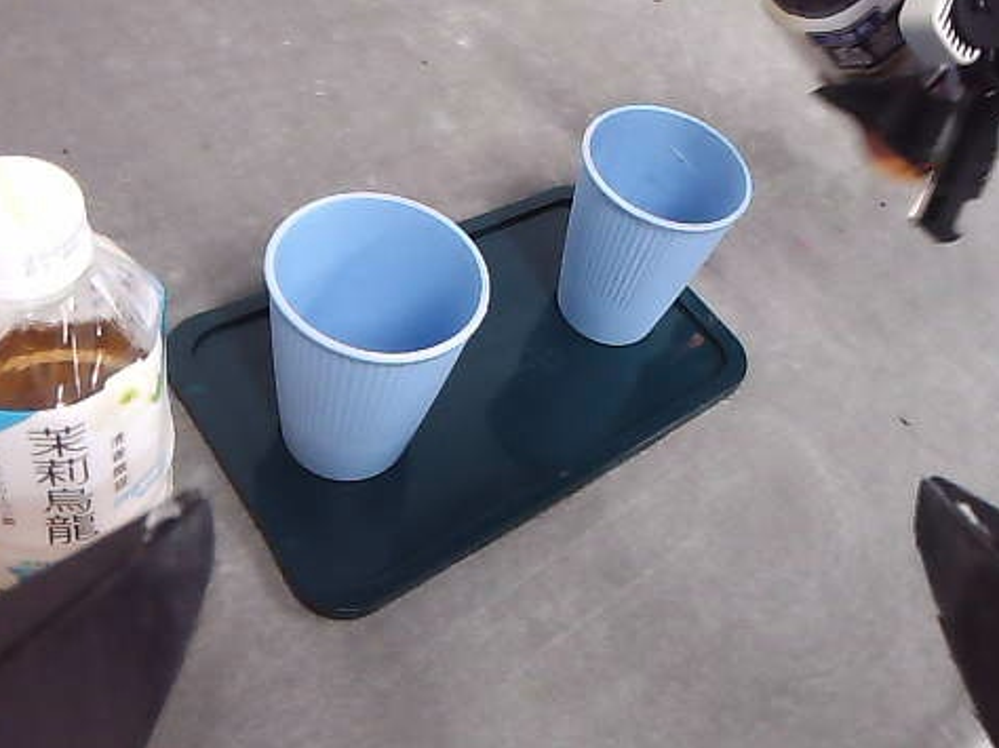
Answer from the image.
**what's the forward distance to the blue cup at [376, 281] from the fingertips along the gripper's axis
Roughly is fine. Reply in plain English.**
It's 28 centimeters.

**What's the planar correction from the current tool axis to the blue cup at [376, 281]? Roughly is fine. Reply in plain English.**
Go 8 centimeters to the left and 7 centimeters down.

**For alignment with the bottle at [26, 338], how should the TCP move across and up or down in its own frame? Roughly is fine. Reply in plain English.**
To center the bottle at [26, 338] on the tool axis, the gripper moves 13 centimeters to the left and 2 centimeters down.

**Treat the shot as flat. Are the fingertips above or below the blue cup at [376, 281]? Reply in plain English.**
In the shot, the fingertips are below the blue cup at [376, 281].

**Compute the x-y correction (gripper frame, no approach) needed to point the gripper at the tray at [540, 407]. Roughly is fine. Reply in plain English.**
The sideways and vertical offset from the gripper's axis to the tray at [540, 407] is 1 centimeter to the left and 15 centimeters down.

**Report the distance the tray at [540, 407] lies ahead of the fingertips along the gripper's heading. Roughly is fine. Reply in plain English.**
31 centimeters or so.

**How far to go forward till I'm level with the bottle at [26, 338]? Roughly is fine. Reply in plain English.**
About 10 centimeters along the axis.

